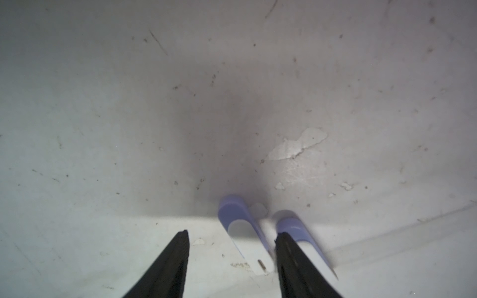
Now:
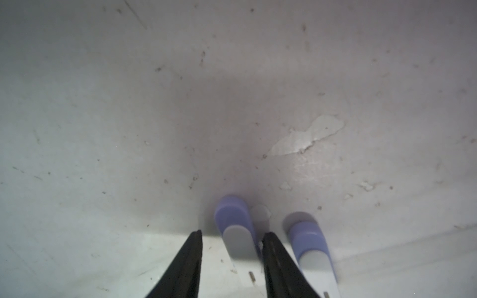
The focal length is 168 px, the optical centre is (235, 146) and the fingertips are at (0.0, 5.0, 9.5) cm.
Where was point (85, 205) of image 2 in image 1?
[99, 205]
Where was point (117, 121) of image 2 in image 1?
[135, 130]
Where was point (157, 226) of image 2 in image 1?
[165, 224]
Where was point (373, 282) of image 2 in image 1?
[355, 271]
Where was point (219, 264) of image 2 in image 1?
[220, 259]
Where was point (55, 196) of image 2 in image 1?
[71, 197]
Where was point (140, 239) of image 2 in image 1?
[148, 236]
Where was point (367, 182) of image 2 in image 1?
[347, 183]
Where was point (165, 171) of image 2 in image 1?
[176, 174]
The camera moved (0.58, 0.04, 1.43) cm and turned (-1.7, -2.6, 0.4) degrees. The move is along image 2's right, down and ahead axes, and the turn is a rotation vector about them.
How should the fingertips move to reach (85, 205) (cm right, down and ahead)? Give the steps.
Match in image 1: (99, 205)
Lens distortion: small
With the camera's turn undone = (99, 205) rotated by (1.7, 2.6, -0.4) degrees = (113, 198)
Parallax in x = 113 − 85 = 28 px
Pixels from centre = 113 − 235 = -122 px
Depth = (focal length × move right − pixels from centre × move ahead) ÷ parallax = (168 × 0.58 − (-122) × 1.43) ÷ 28 = (97.44 − (-174.46)) ÷ 28 = 271.9 ÷ 28 = 9.7 cm
Right of the camera ≈ -8.6 cm
Down from the camera ≈ 3.2 cm
Offset = (right, down, depth) − fingertips = (-8.6, 3.2, 9.7) − (0.0, 5.0, 9.5) = (-8.6, -1.8, 0.2) cm
Between the fingers? no
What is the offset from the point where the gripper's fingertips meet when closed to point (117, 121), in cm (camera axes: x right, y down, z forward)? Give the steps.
Match in image 1: (135, 130)
Lens distortion: small
With the camera's turn undone = (135, 130) rotated by (1.7, 2.6, -0.4) degrees = (145, 126)
Parallax in x = 145 − 117 = 28 px
Pixels from centre = 145 − 235 = -90 px
Depth = (focal length × move right − pixels from centre × move ahead) ÷ parallax = (168 × 0.58 − (-90) × 1.43) ÷ 28 = (97.44 − (-128.7)) ÷ 28 = 226.14 ÷ 28 = 8.1 cm
Right of the camera = (x − centre x) × depth ÷ focal length = (117 − 235) × 8.1 ÷ 168 = -5.7 cm
Down from the camera = (y − centre y) × depth ÷ focal length = (121 − 146) × 8.1 ÷ 168 = -1.2 cm
Offset = (right, down, depth) − fingertips = (-5.7, -1.2, 8.1) − (0.0, 5.0, 9.5) = (-5.7, -6.2, -1.4) cm
Between the fingers? no
